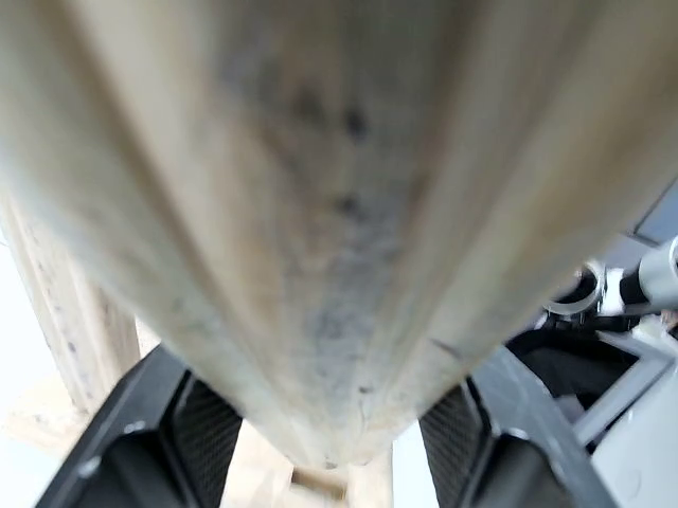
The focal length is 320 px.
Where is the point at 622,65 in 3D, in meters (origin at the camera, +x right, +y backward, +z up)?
(0.026, -0.029, 0.019)

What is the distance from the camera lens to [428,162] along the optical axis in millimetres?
33

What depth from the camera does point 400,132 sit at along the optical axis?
3.1 cm

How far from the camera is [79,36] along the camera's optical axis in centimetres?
2.7

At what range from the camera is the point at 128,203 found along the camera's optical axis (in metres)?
0.04

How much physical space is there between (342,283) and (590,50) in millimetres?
34

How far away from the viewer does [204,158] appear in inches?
1.29

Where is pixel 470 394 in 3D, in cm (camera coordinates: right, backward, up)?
(2.4, -6.0, -2.3)

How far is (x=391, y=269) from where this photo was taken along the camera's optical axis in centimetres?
4.1

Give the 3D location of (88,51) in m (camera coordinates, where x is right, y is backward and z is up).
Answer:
(-0.022, -0.028, 0.020)

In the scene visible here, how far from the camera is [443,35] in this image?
0.088 ft

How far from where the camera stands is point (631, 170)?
0.04 m

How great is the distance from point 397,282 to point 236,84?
0.03m

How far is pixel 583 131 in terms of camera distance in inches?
1.26

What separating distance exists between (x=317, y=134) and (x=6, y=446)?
280 mm

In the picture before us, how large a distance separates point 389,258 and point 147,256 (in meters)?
0.03

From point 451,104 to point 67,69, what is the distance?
35 millimetres

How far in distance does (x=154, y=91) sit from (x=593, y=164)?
0.04 metres
